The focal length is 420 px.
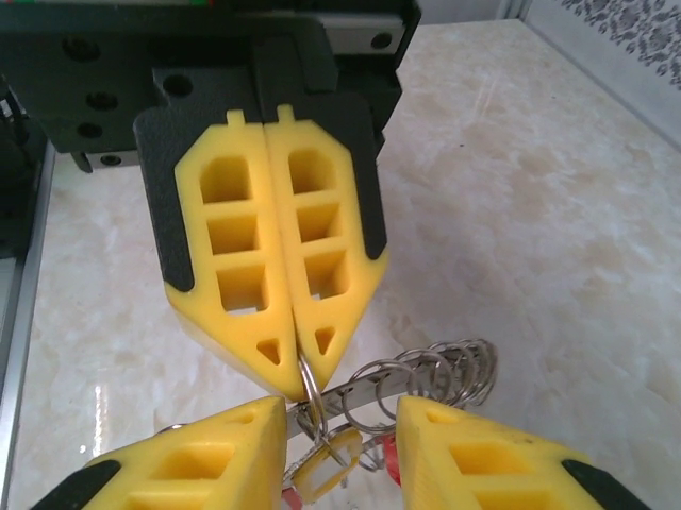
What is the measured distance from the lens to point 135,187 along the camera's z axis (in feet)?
1.341

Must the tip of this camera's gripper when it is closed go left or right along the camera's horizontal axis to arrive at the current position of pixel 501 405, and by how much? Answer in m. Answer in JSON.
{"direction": "right", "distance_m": 0.116}

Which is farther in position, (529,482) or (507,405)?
(507,405)

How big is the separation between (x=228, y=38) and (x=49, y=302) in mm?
320

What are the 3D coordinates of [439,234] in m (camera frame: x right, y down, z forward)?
(0.095, -0.024, 0.400)

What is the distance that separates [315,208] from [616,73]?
70.4 centimetres

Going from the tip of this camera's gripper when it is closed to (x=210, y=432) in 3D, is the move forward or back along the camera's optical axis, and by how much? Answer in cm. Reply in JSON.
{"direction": "back", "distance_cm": 2.1}

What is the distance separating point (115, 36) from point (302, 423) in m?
0.095

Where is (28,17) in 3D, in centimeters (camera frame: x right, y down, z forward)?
(-6.1, -4.8, 8.2)

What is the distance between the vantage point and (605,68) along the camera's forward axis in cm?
62.0

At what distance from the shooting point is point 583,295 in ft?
1.208

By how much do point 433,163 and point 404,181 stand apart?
48 mm

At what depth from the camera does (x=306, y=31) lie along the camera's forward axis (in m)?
0.099

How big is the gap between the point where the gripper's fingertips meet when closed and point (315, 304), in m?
0.026

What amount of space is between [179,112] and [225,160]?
0.53 inches

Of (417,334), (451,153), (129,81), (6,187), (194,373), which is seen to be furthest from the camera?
(451,153)

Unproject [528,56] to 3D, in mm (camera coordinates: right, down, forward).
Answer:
(288, -312, 637)

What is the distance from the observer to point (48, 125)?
0.103 metres

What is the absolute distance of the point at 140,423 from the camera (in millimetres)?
277

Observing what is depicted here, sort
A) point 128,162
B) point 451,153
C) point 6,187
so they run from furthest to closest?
point 451,153 → point 6,187 → point 128,162

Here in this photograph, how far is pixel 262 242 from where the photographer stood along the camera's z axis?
91mm

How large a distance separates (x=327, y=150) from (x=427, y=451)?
2.57 inches

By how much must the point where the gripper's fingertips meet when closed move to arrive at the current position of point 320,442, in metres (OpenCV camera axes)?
(-0.005, 0.009, 0.008)

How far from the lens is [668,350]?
341mm

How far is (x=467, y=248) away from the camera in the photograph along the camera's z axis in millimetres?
392

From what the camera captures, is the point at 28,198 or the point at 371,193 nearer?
the point at 371,193

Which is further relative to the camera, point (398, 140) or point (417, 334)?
point (398, 140)
